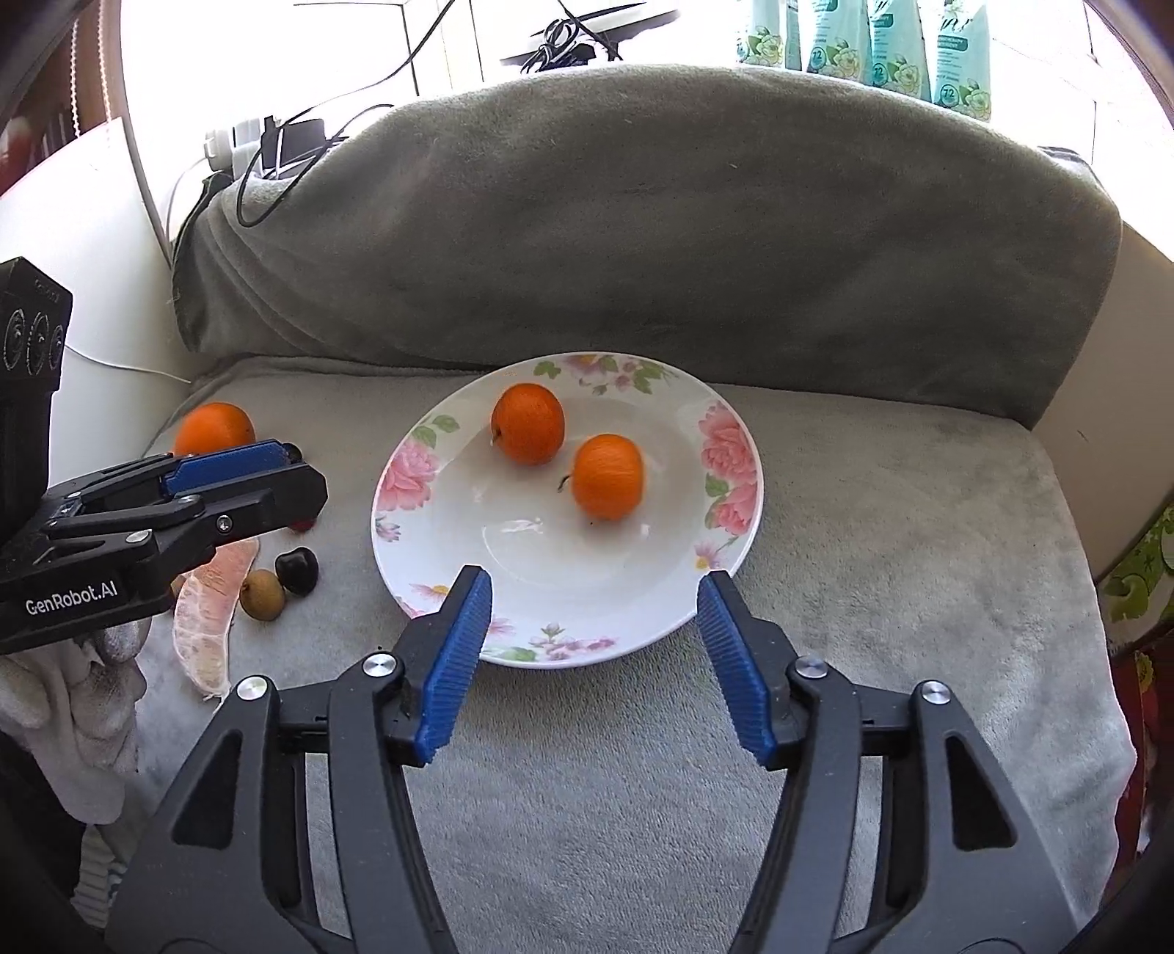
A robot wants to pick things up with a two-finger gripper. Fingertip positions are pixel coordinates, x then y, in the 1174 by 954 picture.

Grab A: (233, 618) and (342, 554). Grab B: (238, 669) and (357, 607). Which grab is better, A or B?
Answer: A

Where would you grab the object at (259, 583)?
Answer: [[273, 569], [297, 613]]

